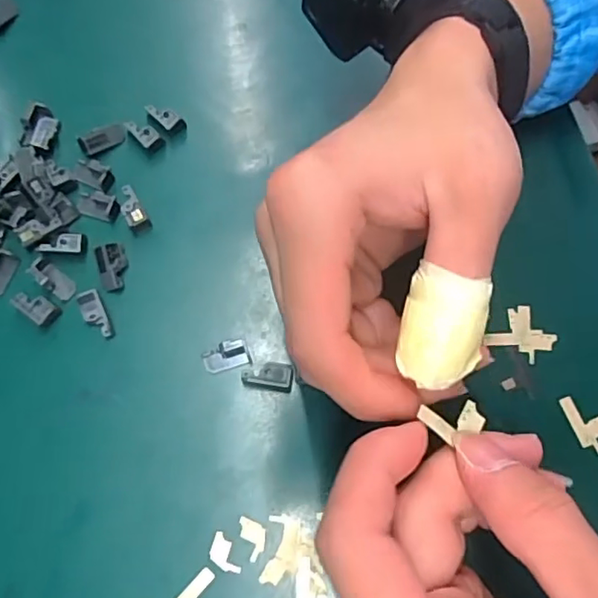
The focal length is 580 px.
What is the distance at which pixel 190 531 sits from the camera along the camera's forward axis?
0.793 ft

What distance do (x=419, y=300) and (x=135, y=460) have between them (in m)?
0.149

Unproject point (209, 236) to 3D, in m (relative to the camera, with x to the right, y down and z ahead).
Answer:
(-0.044, -0.030, 0.282)

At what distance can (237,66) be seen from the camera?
316 mm

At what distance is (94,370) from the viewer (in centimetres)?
26.4

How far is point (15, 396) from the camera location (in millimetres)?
260

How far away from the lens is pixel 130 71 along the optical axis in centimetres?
31.1

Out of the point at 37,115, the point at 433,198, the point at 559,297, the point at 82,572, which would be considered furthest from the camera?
the point at 37,115

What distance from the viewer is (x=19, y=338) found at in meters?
0.268

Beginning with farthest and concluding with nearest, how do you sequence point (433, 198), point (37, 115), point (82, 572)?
point (37, 115) → point (82, 572) → point (433, 198)

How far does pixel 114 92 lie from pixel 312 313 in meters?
0.206

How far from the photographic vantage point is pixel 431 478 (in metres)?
0.169

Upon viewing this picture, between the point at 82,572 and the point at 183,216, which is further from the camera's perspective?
the point at 183,216

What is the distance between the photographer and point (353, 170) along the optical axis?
0.168 meters

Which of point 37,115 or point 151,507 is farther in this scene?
point 37,115

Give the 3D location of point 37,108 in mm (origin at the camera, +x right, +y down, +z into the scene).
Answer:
(-134, -98, 295)

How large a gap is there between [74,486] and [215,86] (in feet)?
0.695

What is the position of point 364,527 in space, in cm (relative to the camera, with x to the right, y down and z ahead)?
(1.6, 5.8, 14.5)

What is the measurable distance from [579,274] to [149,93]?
23.4cm

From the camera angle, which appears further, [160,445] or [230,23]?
[230,23]

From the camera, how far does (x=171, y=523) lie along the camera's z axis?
24.2 centimetres

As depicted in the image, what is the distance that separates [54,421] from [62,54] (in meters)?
0.198

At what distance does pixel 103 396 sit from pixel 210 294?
0.067m
